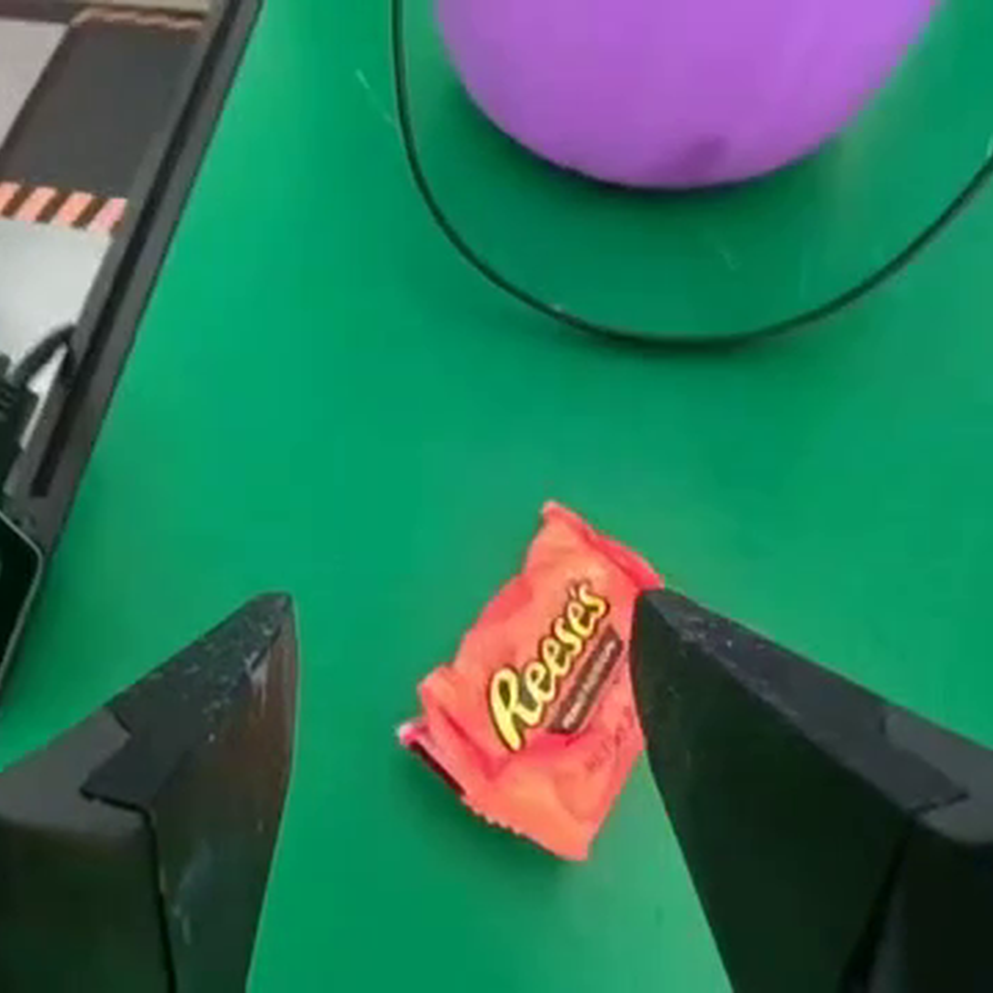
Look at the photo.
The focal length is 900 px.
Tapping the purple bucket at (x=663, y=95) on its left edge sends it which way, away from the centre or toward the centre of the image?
away from the centre
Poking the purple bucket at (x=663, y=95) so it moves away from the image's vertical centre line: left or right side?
left
